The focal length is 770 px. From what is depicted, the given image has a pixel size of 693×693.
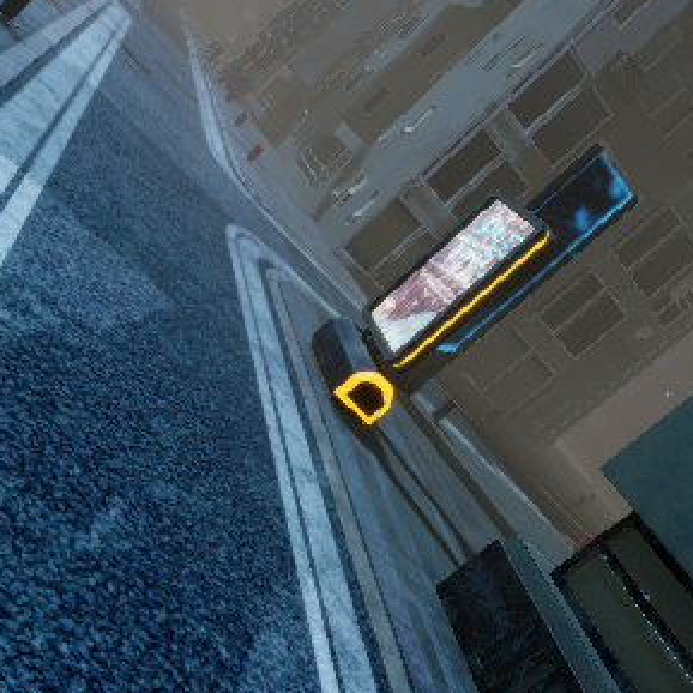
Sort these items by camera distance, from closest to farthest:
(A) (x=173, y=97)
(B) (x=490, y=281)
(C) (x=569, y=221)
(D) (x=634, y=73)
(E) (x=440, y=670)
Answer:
(E) (x=440, y=670)
(B) (x=490, y=281)
(C) (x=569, y=221)
(A) (x=173, y=97)
(D) (x=634, y=73)

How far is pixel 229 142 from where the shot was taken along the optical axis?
70.6 feet

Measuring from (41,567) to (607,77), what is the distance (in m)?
21.8

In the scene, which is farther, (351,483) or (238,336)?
(238,336)

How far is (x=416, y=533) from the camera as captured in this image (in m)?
8.53

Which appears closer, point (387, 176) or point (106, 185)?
point (106, 185)

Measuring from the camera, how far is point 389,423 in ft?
38.2

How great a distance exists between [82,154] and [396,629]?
6284 millimetres

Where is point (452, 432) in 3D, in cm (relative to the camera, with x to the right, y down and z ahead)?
(222, 184, 1623)

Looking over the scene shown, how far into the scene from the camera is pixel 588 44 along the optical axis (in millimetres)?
21127

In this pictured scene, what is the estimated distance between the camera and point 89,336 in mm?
5572

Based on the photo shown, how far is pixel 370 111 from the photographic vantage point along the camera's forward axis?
31353 millimetres

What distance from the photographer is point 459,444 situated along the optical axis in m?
15.6

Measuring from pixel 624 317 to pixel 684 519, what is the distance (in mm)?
20292

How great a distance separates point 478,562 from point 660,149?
2092 cm

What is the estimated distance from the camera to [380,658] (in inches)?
222

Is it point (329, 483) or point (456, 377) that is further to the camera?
point (456, 377)

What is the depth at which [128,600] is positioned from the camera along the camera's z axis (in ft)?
12.4

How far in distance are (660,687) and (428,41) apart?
1128 inches

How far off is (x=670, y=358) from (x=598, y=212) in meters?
44.2

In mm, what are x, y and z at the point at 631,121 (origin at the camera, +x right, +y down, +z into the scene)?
(8810, -6950, 24004)

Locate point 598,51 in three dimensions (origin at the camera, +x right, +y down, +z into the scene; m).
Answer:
(6.88, -8.06, 21.27)

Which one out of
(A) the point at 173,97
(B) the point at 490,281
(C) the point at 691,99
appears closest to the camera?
(B) the point at 490,281
